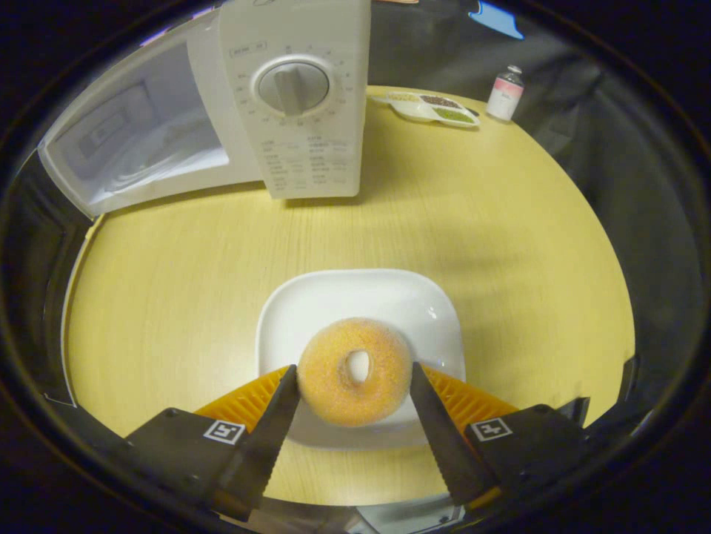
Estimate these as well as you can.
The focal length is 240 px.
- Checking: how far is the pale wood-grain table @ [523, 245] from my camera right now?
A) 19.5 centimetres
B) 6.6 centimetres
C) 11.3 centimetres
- A
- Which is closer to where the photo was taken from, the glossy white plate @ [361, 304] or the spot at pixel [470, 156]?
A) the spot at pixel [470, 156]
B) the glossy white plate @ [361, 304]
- B
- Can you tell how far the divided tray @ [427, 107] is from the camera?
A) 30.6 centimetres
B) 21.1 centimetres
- A
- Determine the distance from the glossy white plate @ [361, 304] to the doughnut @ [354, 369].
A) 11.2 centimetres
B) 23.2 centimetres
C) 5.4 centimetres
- C
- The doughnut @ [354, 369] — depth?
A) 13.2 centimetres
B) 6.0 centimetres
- A
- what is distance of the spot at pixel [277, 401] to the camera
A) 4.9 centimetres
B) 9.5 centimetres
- B
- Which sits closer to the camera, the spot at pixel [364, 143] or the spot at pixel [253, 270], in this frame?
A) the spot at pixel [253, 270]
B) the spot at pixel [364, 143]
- A
